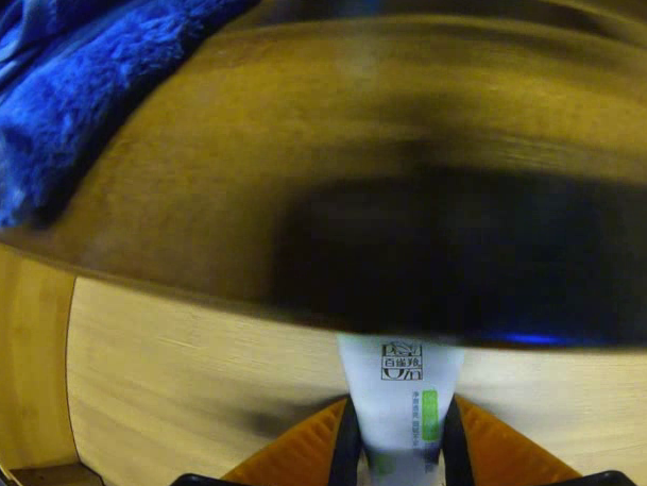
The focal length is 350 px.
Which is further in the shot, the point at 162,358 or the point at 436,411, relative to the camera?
the point at 162,358

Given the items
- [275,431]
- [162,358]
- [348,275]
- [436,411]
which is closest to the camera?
[348,275]

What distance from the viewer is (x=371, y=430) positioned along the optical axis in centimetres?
10.6

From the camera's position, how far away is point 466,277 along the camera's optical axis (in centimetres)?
3.8

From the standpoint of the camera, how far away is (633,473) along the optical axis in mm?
87

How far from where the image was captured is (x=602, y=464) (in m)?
0.098

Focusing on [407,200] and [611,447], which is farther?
[611,447]

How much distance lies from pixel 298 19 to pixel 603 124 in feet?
0.245

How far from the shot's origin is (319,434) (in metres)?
0.101

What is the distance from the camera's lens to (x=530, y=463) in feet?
0.207

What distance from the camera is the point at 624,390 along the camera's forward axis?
0.109m

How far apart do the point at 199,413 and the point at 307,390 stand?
70 mm

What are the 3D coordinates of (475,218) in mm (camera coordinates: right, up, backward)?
(19, 4, -40)

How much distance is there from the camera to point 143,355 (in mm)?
183

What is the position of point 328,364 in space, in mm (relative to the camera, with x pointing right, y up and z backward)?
(1, -65, -156)

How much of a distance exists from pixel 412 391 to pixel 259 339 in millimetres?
92

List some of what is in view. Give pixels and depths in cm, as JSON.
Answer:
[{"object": "cabinet", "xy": [194, 381], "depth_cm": 17.0}, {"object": "white tube", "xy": [402, 423], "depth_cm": 10.0}]

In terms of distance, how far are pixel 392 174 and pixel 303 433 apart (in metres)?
0.102
